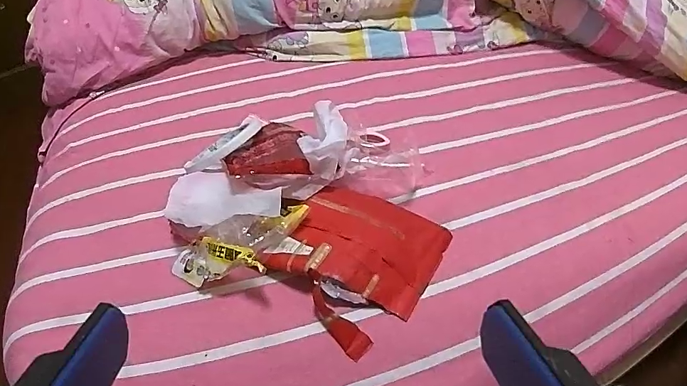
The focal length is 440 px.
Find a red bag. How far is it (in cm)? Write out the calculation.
Position in the image: (367, 244)
Opposite edges: (307, 212), (414, 307)
Span in the image = √((414 - 307)² + (307 - 212)²) = 143 px
Real span ≈ 14.3 cm
Depth = focal length × real span / span in the image = 440 × 14.3 / 143 = 44.0 cm
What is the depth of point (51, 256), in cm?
47.0
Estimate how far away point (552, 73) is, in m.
0.705
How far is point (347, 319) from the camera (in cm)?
37.9
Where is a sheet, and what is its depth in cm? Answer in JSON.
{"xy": [596, 193], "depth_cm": 47.8}
